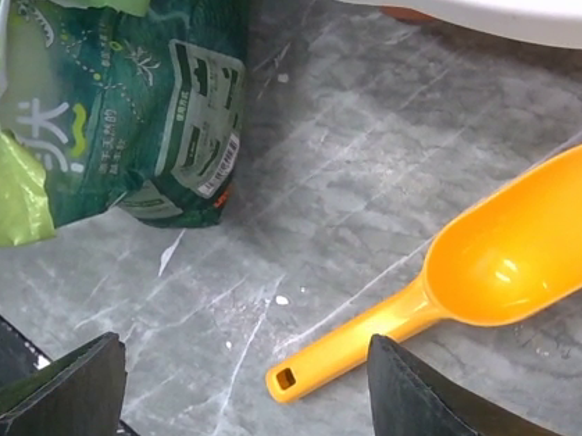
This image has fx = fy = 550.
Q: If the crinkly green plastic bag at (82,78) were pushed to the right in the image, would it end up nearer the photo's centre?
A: Yes
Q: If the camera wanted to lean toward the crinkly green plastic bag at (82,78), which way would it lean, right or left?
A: Left
